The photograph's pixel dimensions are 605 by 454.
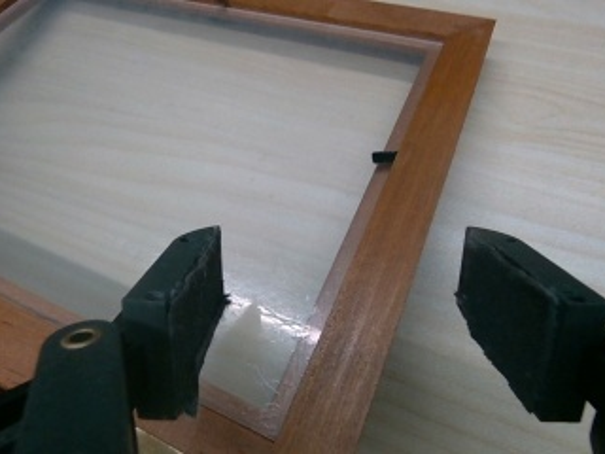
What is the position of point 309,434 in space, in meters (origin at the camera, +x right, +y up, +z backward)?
(0.002, -0.047, -0.094)

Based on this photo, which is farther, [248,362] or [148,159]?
[148,159]

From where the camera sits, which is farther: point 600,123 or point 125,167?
point 125,167

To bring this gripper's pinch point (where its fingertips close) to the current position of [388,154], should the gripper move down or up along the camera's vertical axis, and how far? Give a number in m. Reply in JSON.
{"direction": "up", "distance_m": 0.030}

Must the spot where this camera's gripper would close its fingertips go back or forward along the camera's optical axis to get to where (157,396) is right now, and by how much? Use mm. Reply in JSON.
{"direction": "back", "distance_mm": 43}

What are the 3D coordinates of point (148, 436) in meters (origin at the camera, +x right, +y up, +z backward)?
(-0.030, -0.041, -0.081)

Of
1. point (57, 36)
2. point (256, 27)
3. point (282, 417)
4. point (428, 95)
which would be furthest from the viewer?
point (57, 36)

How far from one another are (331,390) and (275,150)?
0.111 m

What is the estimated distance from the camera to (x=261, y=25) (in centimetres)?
20.8

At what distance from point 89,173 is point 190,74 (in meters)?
0.068

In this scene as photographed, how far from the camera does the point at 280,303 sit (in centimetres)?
15.3

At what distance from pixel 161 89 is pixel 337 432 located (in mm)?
179

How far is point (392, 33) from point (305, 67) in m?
0.043

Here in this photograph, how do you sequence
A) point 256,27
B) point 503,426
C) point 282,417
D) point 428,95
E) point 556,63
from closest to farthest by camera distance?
1. point 282,417
2. point 503,426
3. point 428,95
4. point 556,63
5. point 256,27

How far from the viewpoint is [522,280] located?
0.072 meters

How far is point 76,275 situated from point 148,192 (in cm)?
4.6

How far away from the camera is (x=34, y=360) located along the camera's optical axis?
0.105 meters

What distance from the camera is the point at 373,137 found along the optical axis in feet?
0.574

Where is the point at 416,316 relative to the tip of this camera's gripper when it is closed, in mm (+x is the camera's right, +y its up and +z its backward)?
(31, -25, -32)

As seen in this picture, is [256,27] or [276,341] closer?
[276,341]

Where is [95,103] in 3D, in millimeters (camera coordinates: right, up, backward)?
(-105, 63, -209)

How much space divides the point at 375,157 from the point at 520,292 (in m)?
0.073

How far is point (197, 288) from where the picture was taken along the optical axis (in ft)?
0.257

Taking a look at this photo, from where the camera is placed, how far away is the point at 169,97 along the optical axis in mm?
203

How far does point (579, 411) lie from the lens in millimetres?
67

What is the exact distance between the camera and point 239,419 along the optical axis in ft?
0.322

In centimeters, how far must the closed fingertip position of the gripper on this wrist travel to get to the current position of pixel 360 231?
1.5
